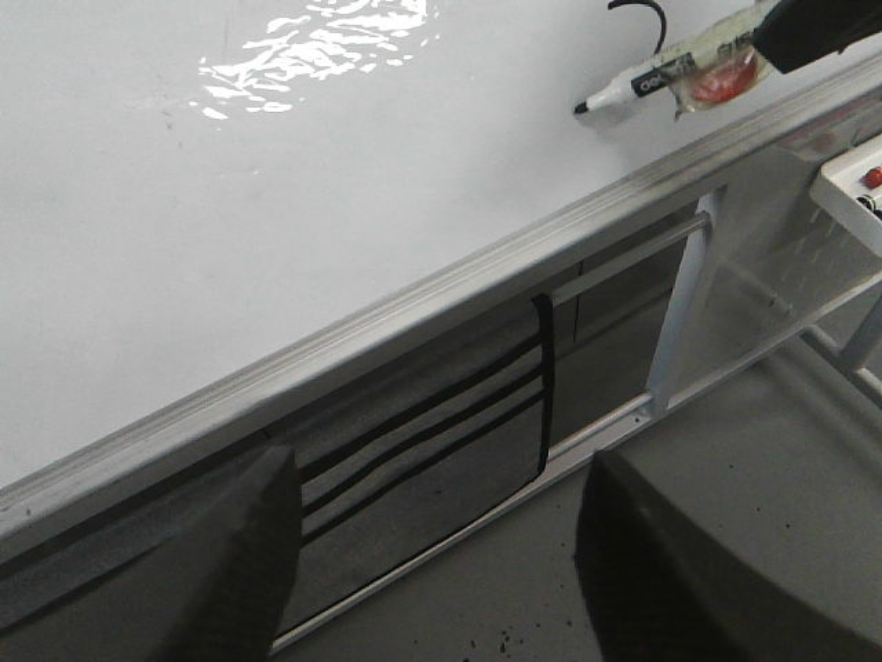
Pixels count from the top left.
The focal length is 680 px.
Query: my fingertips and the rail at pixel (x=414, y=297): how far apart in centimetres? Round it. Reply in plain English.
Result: Around 21 cm to the rail at pixel (x=414, y=297).
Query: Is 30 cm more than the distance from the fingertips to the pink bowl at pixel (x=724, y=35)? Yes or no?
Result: I can't see the pink bowl here.
